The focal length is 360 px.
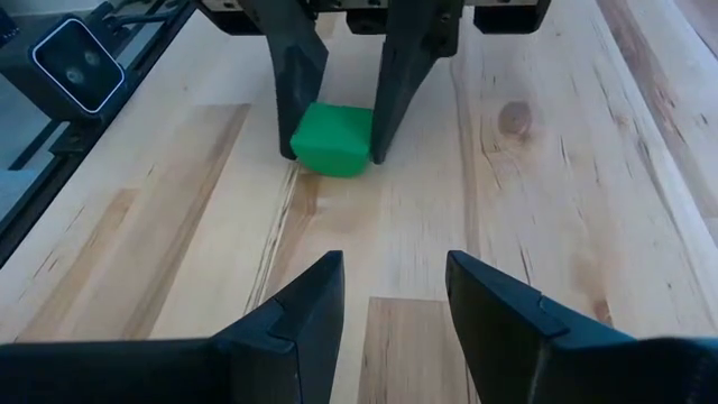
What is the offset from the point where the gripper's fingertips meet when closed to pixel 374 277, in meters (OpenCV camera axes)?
(-0.007, 0.012, 0.041)

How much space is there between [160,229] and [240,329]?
5.55 inches

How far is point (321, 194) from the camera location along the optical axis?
17.9cm

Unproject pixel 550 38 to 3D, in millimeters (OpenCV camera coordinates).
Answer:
(116, -104, 228)

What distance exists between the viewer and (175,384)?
3.7 centimetres

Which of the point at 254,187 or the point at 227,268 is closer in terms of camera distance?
the point at 227,268

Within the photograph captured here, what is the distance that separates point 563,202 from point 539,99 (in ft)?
0.225

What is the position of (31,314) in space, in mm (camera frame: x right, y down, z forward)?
(-148, 49, 160)

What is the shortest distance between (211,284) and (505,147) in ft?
0.498

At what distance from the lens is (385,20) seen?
187 mm

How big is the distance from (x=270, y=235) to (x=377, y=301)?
5.9 centimetres

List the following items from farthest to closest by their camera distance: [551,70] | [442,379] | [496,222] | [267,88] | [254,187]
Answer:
[267,88], [551,70], [254,187], [496,222], [442,379]

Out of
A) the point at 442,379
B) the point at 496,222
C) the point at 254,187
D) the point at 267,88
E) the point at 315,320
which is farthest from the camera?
the point at 267,88

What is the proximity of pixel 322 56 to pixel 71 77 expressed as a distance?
5.80 inches

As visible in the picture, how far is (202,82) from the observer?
0.248 meters

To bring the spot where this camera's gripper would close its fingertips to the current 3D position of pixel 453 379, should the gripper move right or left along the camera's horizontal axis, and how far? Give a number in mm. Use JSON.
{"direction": "right", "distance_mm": 20}

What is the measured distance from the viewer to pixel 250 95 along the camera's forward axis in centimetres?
23.2

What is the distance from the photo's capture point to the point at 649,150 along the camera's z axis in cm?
16.9

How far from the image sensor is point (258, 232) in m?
0.170

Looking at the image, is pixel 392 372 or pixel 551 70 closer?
pixel 392 372

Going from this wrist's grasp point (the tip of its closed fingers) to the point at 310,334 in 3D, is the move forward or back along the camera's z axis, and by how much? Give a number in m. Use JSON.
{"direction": "back", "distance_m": 0.043}

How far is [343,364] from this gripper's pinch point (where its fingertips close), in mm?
50

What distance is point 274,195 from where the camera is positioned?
18.2 cm

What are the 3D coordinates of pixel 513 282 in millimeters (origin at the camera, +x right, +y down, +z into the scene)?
(33, 18, 82)

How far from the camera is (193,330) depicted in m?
0.146

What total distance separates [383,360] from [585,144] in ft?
0.456

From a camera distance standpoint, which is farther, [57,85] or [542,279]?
[57,85]
